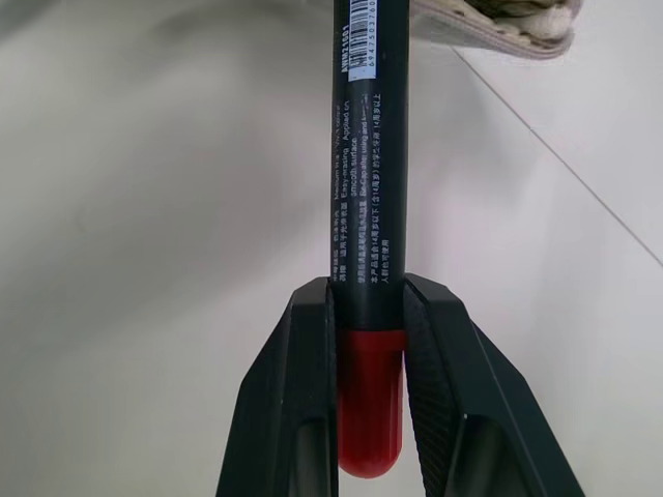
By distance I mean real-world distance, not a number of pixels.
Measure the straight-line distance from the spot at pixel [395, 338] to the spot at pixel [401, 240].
0.021 meters
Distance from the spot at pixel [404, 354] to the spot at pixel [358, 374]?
0.011 meters
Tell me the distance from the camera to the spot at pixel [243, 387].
0.064 meters
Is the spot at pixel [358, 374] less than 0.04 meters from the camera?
No
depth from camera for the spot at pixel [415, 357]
0.078 meters
